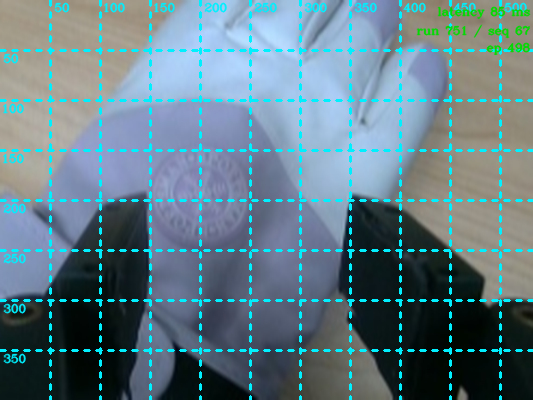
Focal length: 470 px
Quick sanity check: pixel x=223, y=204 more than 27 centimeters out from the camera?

No

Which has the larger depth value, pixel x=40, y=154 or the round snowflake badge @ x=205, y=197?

Pixel x=40, y=154 is the farther one.

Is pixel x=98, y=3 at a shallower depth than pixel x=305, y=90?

No

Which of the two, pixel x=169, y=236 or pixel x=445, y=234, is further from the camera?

It would be pixel x=445, y=234.

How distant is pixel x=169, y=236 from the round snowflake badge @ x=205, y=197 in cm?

Close to 1.4 centimeters.

